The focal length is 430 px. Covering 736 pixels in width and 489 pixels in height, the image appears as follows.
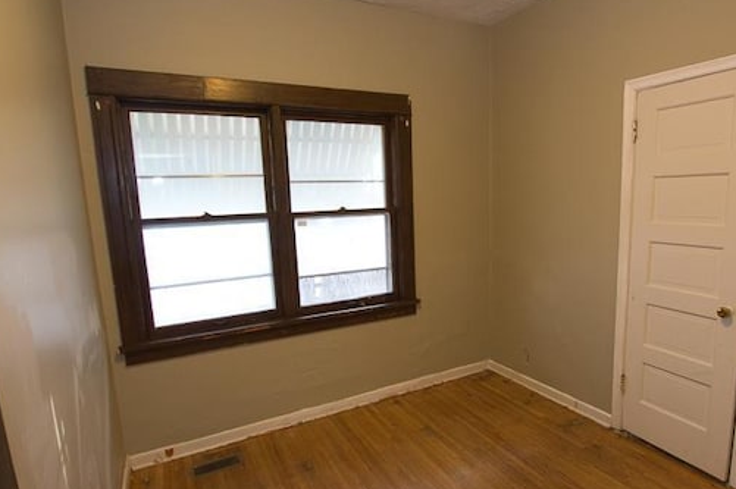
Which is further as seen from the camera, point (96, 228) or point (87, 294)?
point (96, 228)

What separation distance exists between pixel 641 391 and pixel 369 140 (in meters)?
2.40

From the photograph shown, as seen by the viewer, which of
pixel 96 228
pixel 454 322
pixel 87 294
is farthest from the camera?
pixel 454 322

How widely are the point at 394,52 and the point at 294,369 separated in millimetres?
2283

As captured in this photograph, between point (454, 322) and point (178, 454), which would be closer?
point (178, 454)

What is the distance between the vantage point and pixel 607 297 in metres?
2.55

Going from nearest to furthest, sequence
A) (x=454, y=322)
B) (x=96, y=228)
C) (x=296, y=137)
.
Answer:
1. (x=96, y=228)
2. (x=296, y=137)
3. (x=454, y=322)

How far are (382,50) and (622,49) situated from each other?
4.89ft

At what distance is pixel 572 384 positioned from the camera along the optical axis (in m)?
2.83

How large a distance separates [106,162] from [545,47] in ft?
9.01

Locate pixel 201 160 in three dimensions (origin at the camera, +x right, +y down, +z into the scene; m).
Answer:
(-0.96, -0.48, 2.66)

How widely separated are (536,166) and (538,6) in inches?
41.5

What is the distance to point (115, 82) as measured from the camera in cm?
238

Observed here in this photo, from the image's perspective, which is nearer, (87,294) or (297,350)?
(87,294)

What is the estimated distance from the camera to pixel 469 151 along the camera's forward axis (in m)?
3.34

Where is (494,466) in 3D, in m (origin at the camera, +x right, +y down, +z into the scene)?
(0.71, 1.25, 2.29)

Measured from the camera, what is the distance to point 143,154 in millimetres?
2544

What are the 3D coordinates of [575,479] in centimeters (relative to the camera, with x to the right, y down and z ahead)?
(110, 125, 211)

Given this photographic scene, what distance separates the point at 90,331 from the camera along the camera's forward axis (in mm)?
1954

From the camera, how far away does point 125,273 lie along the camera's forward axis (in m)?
2.47

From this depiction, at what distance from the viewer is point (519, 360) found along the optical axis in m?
3.30

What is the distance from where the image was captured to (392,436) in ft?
8.78

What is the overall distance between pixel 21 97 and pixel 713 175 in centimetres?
273
